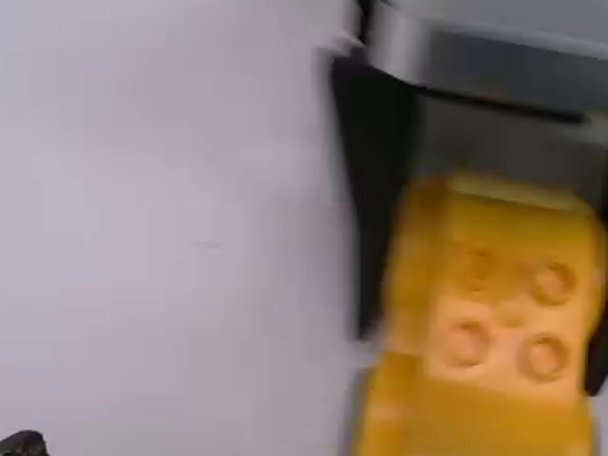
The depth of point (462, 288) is 148 mm.
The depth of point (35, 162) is 231 mm.
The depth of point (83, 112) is 237 mm.
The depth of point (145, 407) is 193 mm.
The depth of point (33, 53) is 250 mm.
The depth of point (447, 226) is 156 mm.
